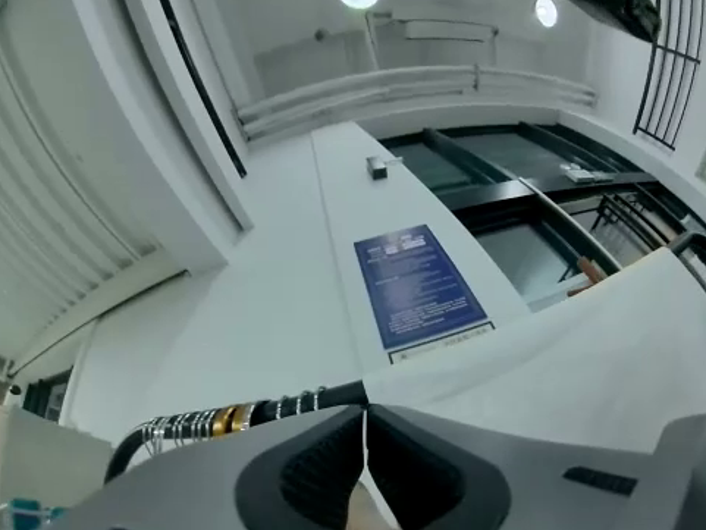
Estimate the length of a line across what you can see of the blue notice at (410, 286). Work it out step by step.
Physical size ≈ 29.7 cm
Endpoints: (370, 300), (458, 271)
Size in pixels = √((458 − 370)² + (300 − 271)²) = 93 px
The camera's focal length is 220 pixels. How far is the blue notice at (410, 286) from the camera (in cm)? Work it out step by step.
Distance from the camera = focal length × physical size ÷ size in pixels = 220 × 29.7 ÷ 93 = 70.3 cm
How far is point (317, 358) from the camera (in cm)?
60.1
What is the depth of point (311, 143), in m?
1.966
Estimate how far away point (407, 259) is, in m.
0.745
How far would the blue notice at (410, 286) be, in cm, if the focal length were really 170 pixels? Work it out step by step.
Distance from the camera = focal length × physical size ÷ size in pixels = 170 × 29.7 ÷ 93 = 54.3 cm
